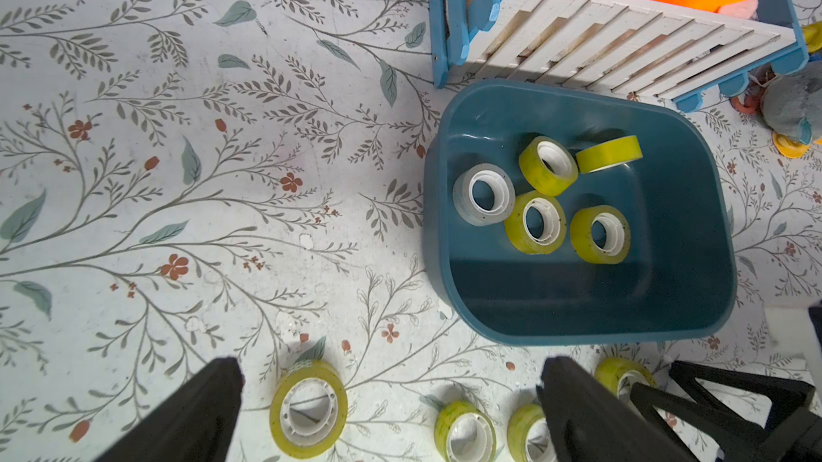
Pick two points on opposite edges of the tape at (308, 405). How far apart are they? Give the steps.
Real size ≈ 4.7 cm
Edges: (270, 409), (347, 409)
Apparent size = 347 - 270 = 77 px
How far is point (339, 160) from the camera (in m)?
0.264
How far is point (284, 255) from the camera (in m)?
0.239
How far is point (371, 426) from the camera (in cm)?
23.2
